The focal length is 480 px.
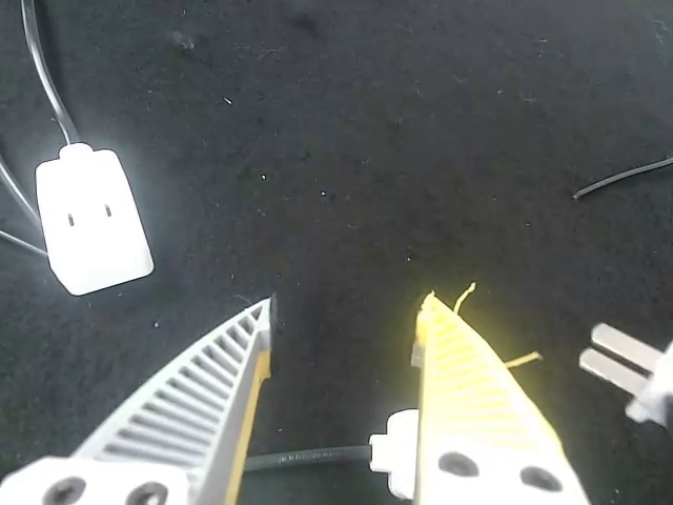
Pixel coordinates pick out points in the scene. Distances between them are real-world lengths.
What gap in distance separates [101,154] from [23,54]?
83 mm

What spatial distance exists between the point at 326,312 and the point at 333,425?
4.2cm

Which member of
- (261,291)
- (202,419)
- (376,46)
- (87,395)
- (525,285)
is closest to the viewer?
(202,419)

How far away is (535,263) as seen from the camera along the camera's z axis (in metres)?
0.22

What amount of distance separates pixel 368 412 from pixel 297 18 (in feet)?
0.68

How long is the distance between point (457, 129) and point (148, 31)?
165 mm

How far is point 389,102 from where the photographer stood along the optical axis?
0.25 m

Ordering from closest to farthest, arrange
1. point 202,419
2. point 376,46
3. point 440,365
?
point 202,419
point 440,365
point 376,46

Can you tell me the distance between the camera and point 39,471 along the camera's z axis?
6.7 cm

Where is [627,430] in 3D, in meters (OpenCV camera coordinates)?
(0.123, 0.075, 0.194)

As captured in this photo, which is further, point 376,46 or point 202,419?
point 376,46

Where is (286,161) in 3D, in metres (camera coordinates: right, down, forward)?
(-0.017, -0.039, 0.220)

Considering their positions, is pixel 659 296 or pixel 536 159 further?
pixel 536 159

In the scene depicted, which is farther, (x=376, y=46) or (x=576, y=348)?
(x=376, y=46)

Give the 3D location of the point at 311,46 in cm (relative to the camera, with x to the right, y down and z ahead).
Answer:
(-0.7, -10.6, 25.6)

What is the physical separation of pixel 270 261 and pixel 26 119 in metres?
0.12

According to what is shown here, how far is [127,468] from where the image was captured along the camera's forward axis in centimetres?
7.0

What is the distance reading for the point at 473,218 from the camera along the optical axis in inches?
8.94

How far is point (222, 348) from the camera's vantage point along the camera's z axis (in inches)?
4.12

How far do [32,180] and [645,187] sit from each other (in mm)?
296

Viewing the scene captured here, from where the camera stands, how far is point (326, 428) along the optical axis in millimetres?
173

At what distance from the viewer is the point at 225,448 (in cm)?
8.3

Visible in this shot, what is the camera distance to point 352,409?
0.18 m
